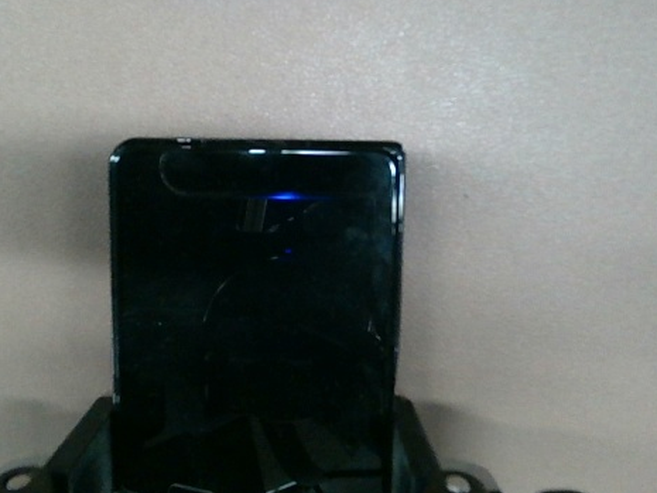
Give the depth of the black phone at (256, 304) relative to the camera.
Estimated at 0.133 m.
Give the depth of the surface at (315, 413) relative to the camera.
Estimated at 0.138 m.
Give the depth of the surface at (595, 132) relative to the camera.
Estimated at 0.142 m.
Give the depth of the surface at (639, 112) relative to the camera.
Estimated at 0.142 m.
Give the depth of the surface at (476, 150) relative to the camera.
Estimated at 0.142 m.
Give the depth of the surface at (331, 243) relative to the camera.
Estimated at 0.131 m.
